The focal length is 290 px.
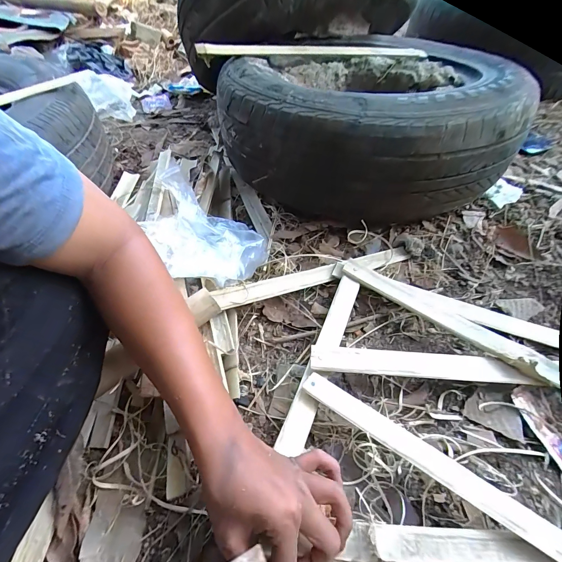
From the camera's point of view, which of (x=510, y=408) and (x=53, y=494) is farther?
(x=510, y=408)

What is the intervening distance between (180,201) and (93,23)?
149.9 cm

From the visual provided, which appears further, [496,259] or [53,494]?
[496,259]

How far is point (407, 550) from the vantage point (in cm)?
25.2

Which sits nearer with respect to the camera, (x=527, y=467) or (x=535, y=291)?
(x=527, y=467)

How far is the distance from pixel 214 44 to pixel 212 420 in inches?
25.40

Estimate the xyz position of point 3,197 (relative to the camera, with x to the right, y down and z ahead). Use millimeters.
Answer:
(-183, -55, 193)

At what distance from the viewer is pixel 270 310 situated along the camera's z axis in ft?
1.442

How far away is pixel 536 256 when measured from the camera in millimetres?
507

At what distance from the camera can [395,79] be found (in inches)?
25.73

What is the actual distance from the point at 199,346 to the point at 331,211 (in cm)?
33.9

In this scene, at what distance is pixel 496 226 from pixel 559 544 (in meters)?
0.474

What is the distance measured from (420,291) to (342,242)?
155 millimetres

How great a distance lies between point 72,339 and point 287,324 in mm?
253

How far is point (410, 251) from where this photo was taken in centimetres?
48.6

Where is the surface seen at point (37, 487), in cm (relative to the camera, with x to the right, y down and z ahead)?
(-21.3, 18.1, 25.8)

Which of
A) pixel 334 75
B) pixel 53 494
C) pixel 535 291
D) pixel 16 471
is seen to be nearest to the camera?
pixel 16 471

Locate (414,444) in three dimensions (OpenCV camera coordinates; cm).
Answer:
(13.3, 16.4, 29.4)

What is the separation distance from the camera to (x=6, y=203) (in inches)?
7.71

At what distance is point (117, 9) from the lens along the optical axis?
4.577ft

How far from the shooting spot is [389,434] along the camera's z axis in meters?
0.301

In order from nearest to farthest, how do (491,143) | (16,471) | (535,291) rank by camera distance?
(16,471) < (491,143) < (535,291)

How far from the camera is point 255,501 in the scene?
228 mm
